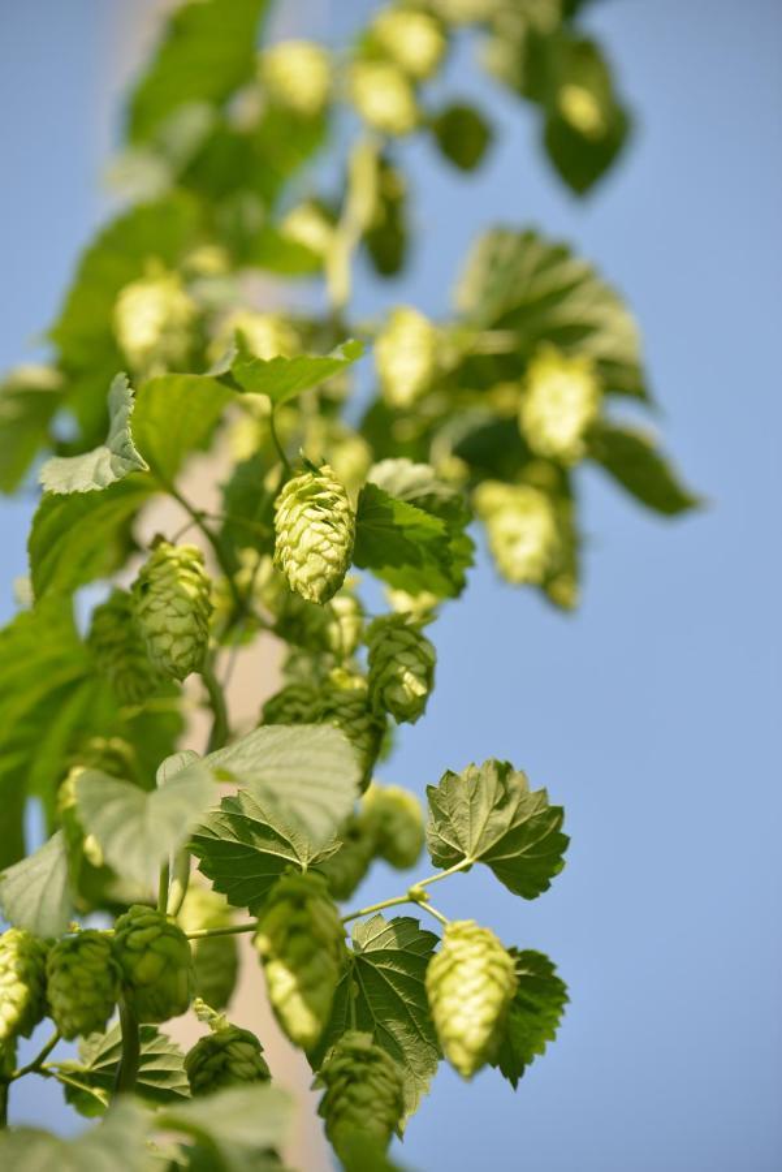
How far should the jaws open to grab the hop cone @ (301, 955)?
0.8 inches.
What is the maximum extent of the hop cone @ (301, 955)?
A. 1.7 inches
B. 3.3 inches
A
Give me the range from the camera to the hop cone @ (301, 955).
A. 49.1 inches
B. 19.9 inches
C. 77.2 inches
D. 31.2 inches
B
